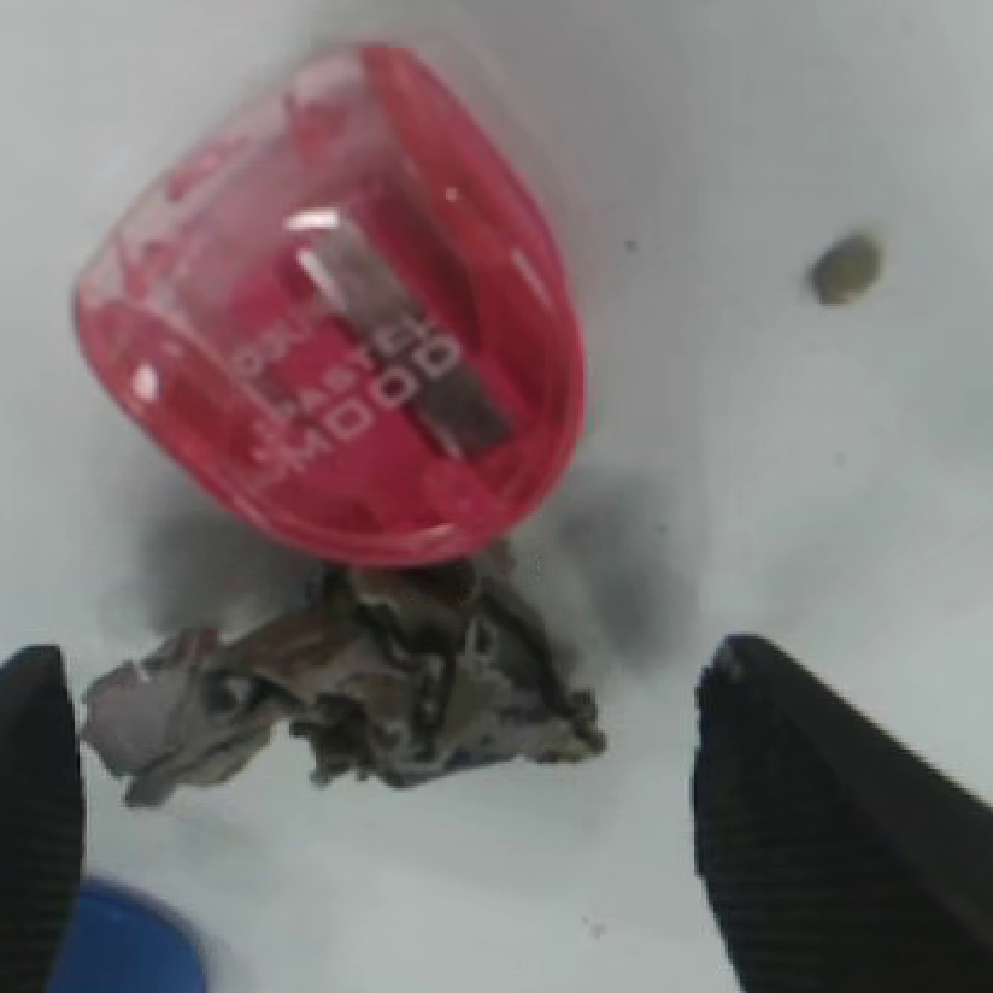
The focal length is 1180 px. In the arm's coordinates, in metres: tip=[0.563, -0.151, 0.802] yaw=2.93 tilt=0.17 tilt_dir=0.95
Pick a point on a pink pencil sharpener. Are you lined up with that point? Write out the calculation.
Pink pencil sharpener: at (326, 309)
Where the gripper would land: (380, 673)
Gap right in the picture ≈ -0.004 m
Gap up in the picture ≈ 0.044 m
Picture right, in the arm's axes = (cos(yaw), sin(yaw)) = (cos(2.93), sin(2.93)) = (-0.978, 0.210)
Picture up, in the arm's axes = (-sin(yaw), cos(yaw)) = (-0.210, -0.978)
Move = gap right × picture right + gap up × picture up = -0.004 × (-0.978, 0.210) + 0.044 × (-0.210, -0.978) = (-0.005, -0.044) m
New position = tip + move = (0.563, -0.151) + (-0.005, -0.044) = (0.558, -0.195) m
Distance to move = √((-0.005)² + (-0.044)²) = 0.044 m
Lined up (within 0.02 m)? 0.044 ≥ 0.02, so no
